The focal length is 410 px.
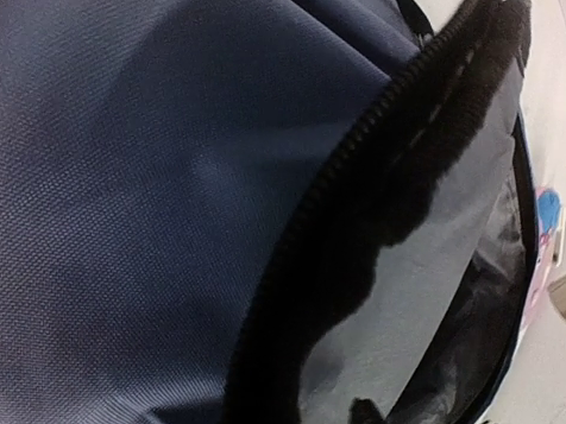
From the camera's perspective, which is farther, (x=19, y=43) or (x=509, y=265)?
(x=509, y=265)

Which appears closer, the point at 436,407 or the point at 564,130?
the point at 436,407

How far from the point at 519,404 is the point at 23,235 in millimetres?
919

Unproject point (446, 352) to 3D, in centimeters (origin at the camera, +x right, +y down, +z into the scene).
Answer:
(13.7, 11.9, 30.9)

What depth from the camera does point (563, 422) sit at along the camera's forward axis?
24.06 inches

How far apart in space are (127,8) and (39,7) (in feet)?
0.073

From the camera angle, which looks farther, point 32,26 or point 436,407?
point 436,407

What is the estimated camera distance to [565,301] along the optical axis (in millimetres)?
258

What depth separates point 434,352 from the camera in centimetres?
31.6

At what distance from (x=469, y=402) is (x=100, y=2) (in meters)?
0.345

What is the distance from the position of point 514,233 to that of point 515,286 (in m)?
0.044

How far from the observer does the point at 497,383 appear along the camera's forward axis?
0.272m

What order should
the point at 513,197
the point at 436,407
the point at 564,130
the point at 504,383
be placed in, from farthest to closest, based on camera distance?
the point at 504,383 > the point at 564,130 > the point at 436,407 > the point at 513,197

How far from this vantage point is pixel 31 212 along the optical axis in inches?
3.39

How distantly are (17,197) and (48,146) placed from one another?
1.4cm

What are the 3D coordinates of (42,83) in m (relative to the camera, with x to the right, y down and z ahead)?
(-0.057, -0.030, 0.081)

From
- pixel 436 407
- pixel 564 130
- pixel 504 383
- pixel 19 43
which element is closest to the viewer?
pixel 19 43

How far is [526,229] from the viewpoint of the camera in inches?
10.25

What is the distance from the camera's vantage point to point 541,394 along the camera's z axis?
664 mm

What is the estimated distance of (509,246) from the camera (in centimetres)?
27.3

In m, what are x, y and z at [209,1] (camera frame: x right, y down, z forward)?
(-0.020, -0.055, 0.096)

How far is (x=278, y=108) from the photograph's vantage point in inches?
4.56

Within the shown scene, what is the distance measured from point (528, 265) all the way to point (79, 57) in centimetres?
30.5
